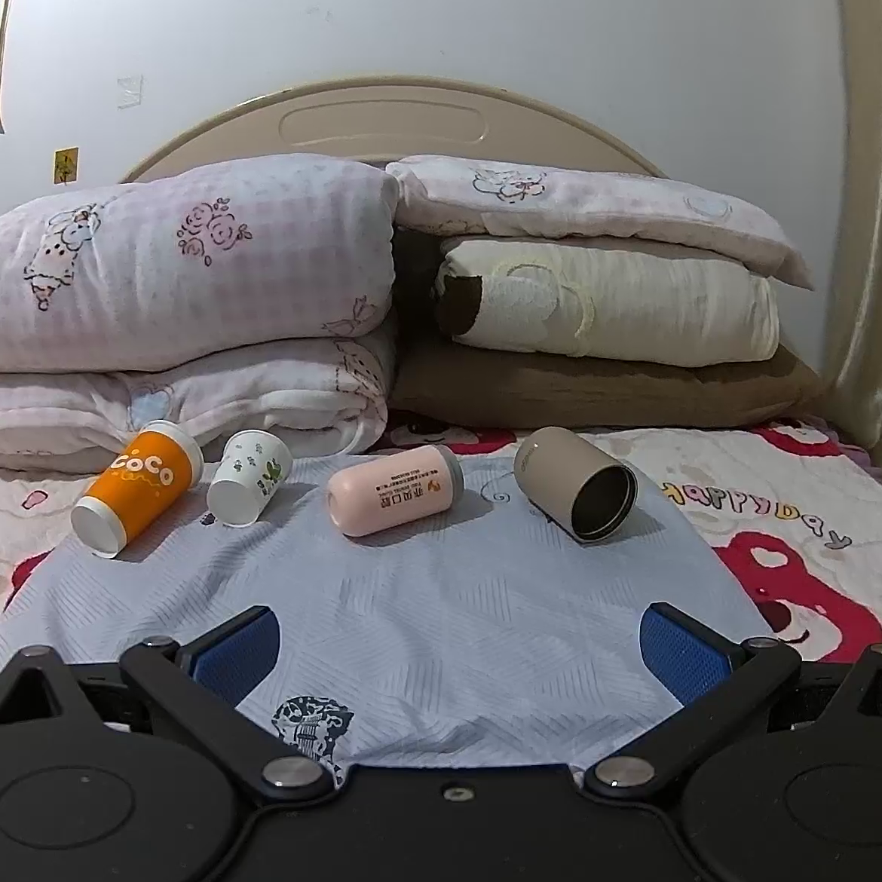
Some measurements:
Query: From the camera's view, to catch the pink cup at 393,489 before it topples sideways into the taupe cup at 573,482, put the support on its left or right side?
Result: Right.
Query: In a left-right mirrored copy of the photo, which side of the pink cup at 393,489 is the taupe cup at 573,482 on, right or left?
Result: Left.
